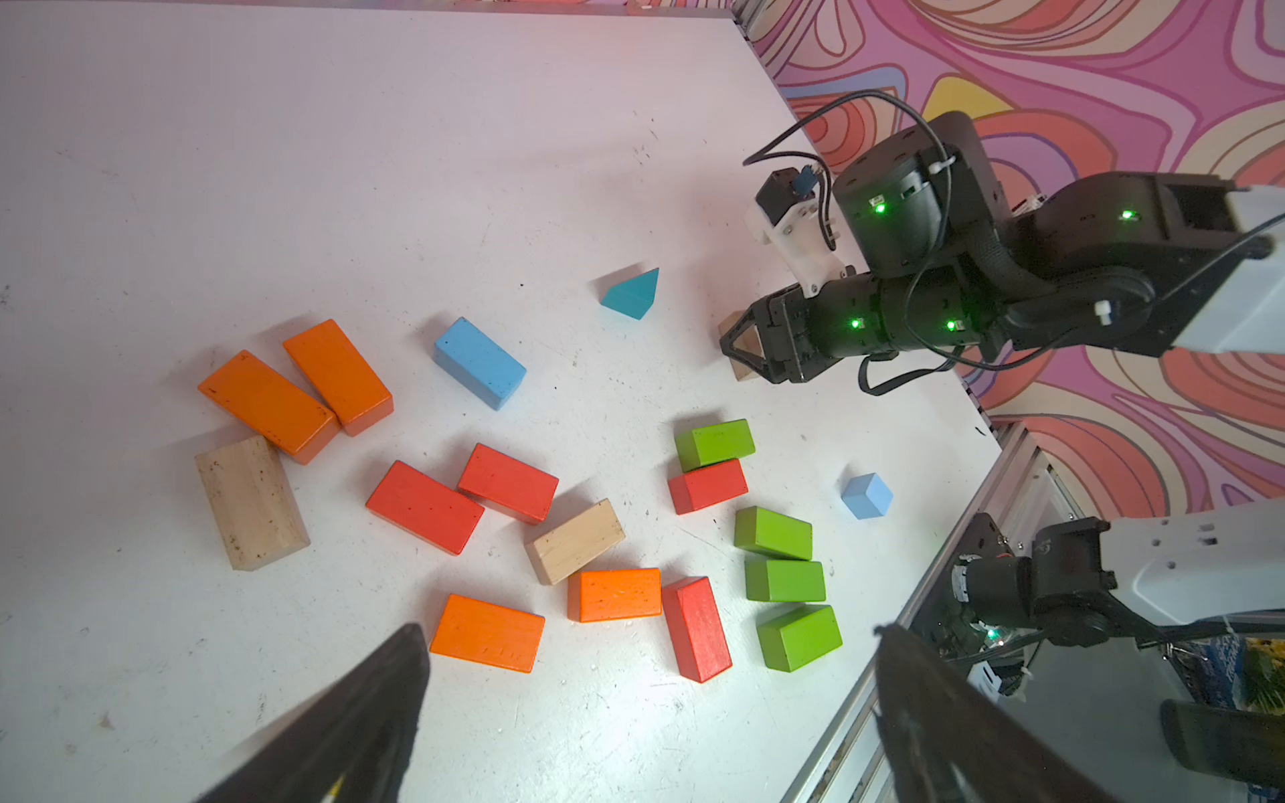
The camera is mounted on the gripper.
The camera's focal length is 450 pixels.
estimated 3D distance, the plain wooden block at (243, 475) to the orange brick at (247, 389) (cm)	5
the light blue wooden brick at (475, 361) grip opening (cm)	4
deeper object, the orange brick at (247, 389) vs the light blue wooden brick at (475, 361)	light blue wooden brick
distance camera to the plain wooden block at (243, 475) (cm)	23
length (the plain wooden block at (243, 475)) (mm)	62
